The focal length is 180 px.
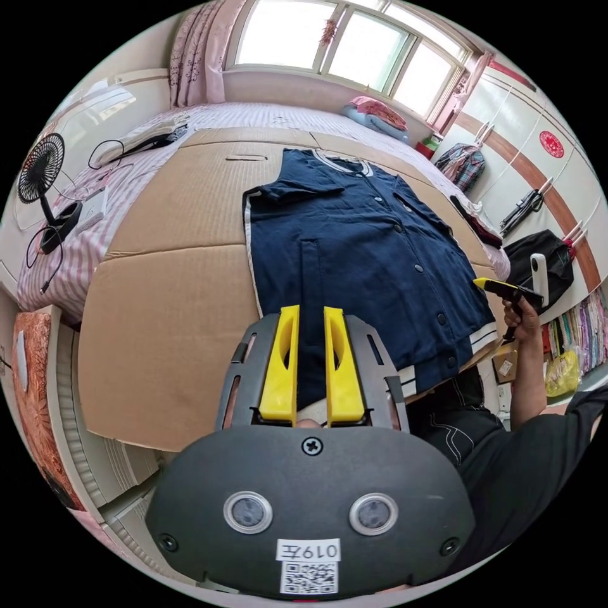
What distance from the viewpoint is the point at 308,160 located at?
48.8 centimetres

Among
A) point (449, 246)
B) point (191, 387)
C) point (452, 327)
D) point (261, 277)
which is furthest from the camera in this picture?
point (449, 246)

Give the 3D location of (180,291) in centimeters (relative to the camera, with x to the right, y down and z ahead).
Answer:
(-19.6, -2.8, 23.7)

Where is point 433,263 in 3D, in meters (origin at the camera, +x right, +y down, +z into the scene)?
(0.345, -0.125, 0.404)

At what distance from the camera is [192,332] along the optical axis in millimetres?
221

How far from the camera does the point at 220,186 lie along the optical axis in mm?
357

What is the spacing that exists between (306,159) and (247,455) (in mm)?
707

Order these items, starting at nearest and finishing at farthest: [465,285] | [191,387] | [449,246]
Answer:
1. [191,387]
2. [465,285]
3. [449,246]

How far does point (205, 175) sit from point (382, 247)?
511mm

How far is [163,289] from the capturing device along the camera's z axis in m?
0.231

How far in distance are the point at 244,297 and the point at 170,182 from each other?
17.79 inches

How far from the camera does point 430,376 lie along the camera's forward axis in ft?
0.895

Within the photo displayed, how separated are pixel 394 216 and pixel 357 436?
1.706 feet

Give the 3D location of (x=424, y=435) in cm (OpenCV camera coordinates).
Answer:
(28.1, 30.0, 30.4)

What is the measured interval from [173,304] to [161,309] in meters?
0.023

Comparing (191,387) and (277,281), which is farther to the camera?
(277,281)

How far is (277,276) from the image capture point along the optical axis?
0.265 m

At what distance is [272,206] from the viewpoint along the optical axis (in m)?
0.338

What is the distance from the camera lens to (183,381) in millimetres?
193

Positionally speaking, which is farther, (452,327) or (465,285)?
(465,285)

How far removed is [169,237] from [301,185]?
32.4 cm

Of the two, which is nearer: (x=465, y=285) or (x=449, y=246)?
(x=465, y=285)

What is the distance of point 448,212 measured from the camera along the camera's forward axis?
686mm
